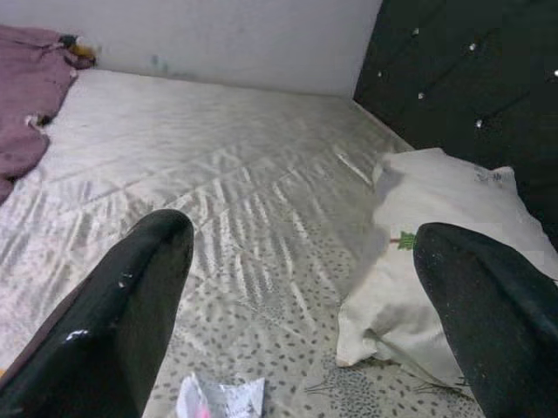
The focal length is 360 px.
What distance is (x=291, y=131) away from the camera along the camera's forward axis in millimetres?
1127

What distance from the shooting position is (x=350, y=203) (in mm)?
837

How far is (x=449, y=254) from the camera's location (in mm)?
87

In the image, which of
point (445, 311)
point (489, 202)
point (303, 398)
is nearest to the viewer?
point (445, 311)

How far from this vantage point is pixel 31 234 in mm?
557

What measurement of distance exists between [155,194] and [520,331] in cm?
71.4

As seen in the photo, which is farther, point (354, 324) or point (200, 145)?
point (200, 145)

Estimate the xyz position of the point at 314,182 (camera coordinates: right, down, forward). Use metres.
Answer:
(0.081, -0.069, 0.886)

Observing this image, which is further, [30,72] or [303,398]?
[30,72]

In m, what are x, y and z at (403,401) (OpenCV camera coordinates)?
(0.154, 0.244, 0.449)

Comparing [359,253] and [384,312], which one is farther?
[359,253]

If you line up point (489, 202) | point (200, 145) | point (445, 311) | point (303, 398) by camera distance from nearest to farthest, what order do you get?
1. point (445, 311)
2. point (303, 398)
3. point (489, 202)
4. point (200, 145)

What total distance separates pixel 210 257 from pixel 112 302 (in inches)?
21.38

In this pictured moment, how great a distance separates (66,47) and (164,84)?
0.32m

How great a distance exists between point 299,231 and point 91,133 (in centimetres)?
57.3

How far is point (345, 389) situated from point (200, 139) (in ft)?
2.37

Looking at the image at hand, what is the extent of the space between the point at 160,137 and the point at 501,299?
0.94 m

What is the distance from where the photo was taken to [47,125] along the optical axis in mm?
847

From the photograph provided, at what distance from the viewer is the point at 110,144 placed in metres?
0.83

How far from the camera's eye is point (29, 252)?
52.8cm

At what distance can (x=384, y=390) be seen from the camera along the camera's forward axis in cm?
45.6

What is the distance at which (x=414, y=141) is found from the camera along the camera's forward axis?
1.22 m

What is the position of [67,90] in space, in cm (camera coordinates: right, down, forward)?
(-63.5, -35.6, 103.8)
